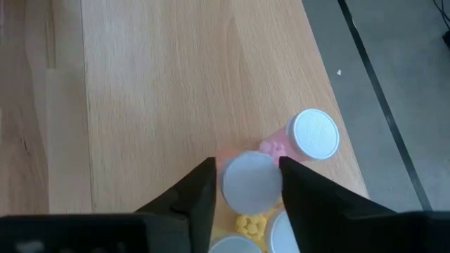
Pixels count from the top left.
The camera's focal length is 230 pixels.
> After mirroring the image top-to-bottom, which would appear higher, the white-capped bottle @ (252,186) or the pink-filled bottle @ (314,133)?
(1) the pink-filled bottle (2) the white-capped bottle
2
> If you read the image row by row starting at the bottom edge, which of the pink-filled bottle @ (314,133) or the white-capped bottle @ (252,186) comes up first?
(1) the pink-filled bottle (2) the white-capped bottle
2
